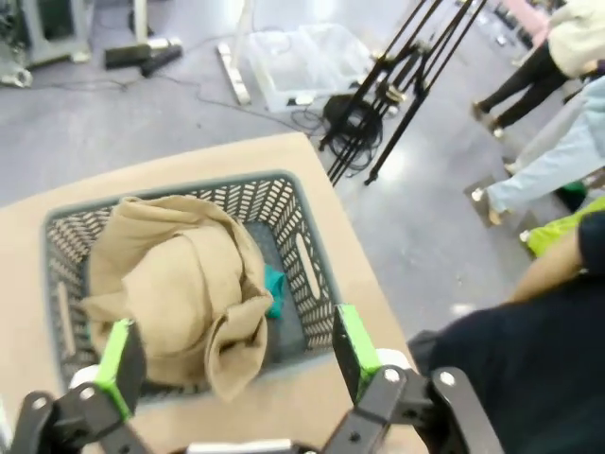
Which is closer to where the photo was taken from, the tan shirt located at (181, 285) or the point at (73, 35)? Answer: the tan shirt located at (181, 285)
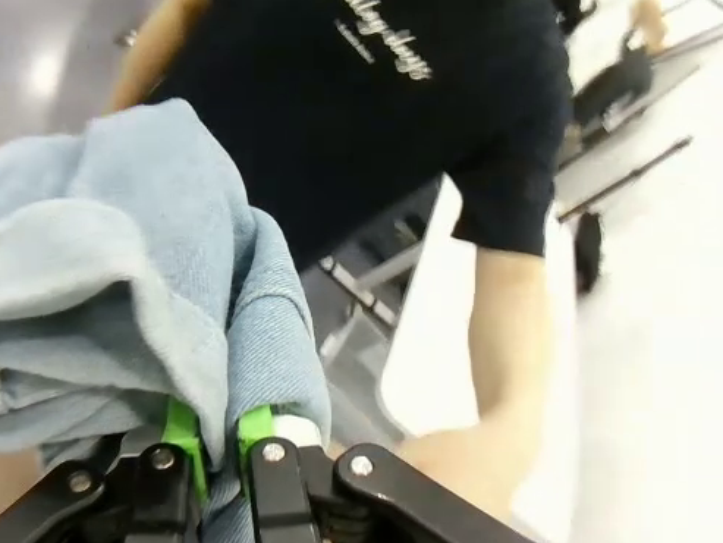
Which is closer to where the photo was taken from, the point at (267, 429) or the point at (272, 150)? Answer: the point at (267, 429)
